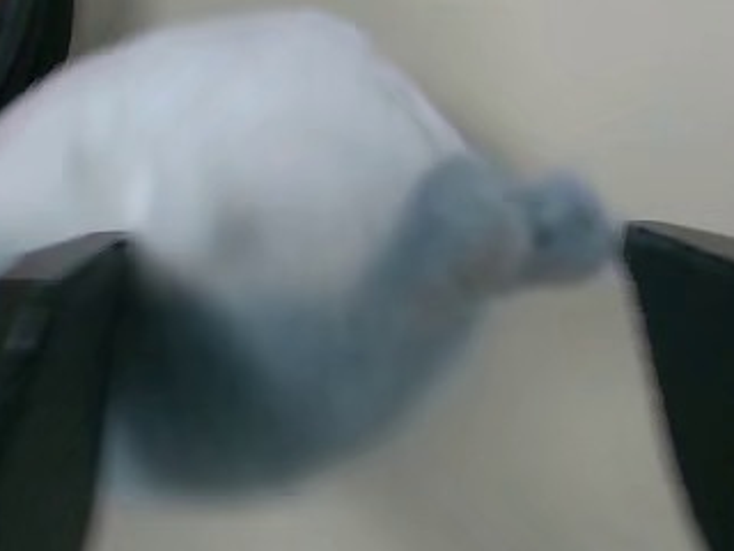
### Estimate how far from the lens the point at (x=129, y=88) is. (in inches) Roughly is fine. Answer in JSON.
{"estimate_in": 4}

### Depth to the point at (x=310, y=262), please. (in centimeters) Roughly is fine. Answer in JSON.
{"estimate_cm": 10}

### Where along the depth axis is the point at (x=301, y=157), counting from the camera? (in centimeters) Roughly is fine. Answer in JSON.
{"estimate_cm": 10}

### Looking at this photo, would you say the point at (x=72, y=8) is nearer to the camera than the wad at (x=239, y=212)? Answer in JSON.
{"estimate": false}

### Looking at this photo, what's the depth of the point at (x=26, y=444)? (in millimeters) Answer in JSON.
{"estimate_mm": 67}

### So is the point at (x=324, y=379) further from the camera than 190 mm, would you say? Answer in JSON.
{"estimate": false}

